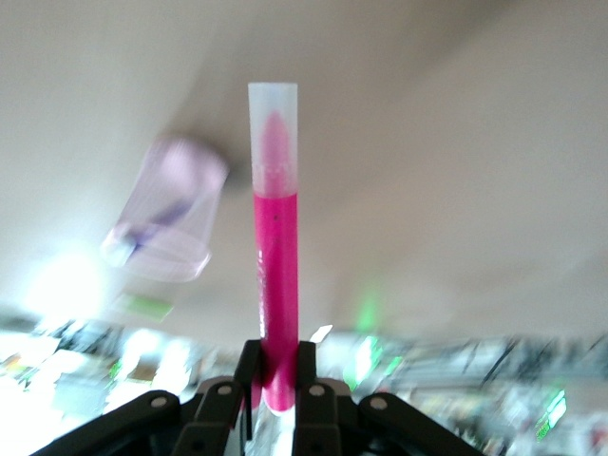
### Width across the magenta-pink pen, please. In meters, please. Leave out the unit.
0.014

